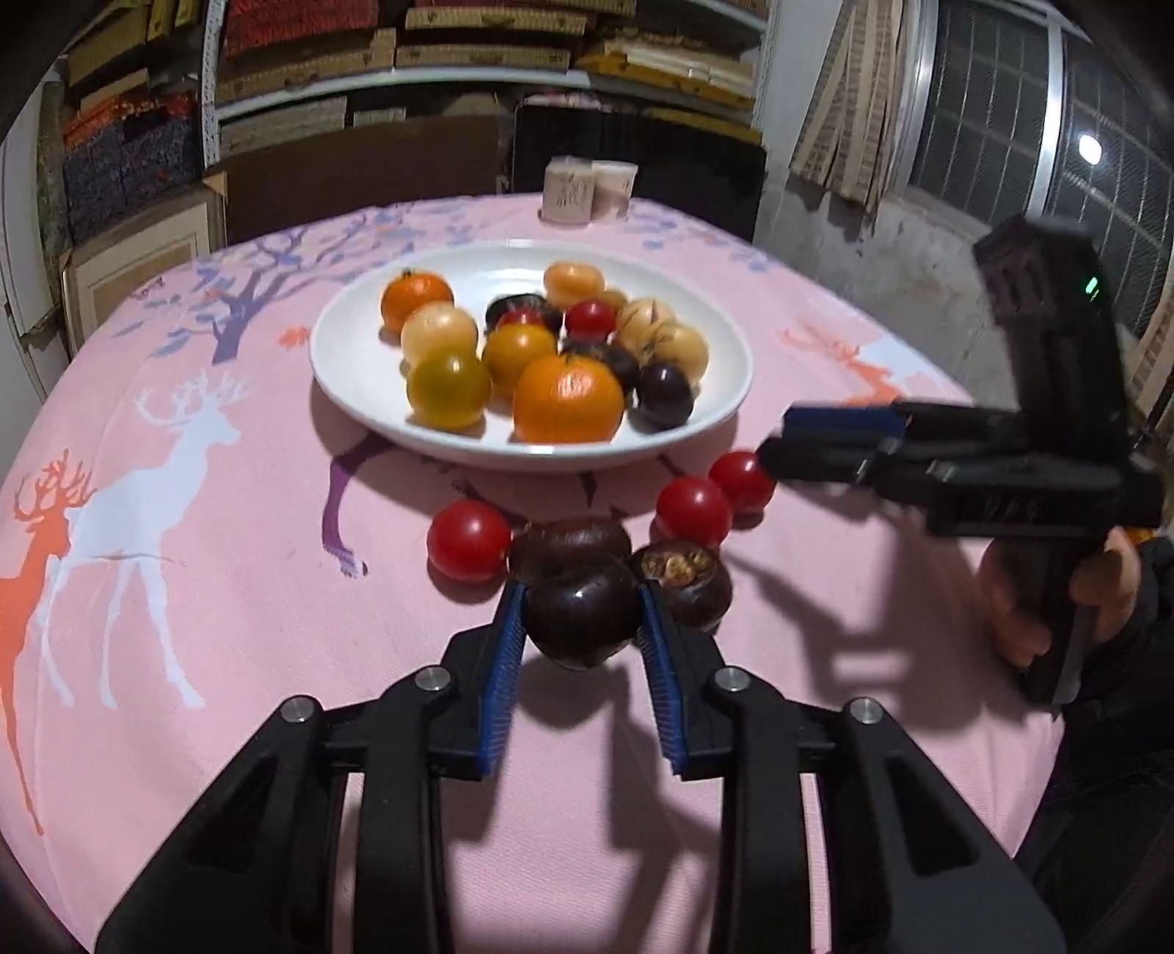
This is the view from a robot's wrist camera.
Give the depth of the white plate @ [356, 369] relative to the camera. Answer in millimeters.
around 222 mm

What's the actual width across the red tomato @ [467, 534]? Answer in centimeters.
around 2.9 cm

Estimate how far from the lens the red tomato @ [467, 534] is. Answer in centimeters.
around 14.9 cm

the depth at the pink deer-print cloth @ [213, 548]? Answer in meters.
around 0.146 m

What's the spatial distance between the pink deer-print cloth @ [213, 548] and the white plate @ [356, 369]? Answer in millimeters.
around 124 mm

